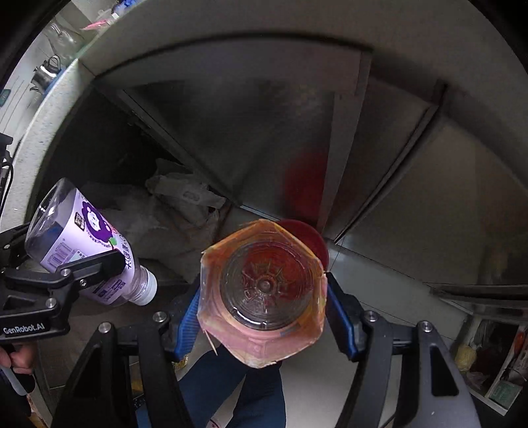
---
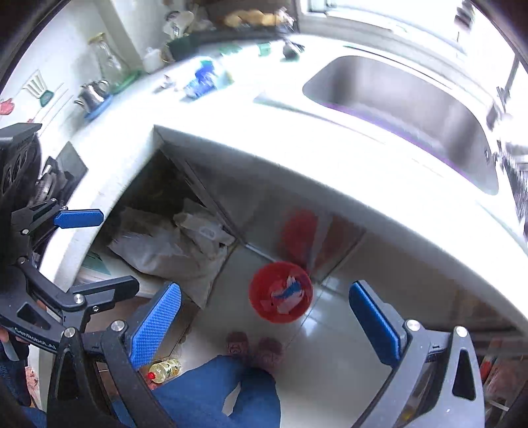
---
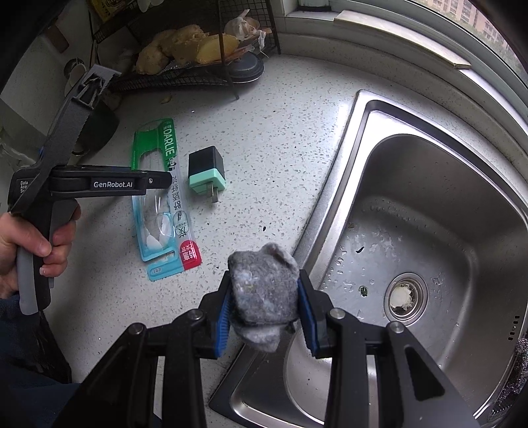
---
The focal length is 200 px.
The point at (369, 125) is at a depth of 8.0 in.
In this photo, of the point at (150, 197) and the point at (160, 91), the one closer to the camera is the point at (150, 197).
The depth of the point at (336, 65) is 9.7 in.
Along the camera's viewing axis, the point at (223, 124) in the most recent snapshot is 9.1 in out.
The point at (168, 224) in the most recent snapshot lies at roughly 8.0 in from the camera.
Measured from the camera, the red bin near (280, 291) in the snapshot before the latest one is 31.6 in away.
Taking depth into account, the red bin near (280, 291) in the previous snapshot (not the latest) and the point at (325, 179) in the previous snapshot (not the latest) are 27.8 in apart.
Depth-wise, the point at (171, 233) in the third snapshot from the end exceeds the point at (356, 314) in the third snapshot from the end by 19.8 in.
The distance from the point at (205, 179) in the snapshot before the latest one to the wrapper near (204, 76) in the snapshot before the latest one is 8.5 in.
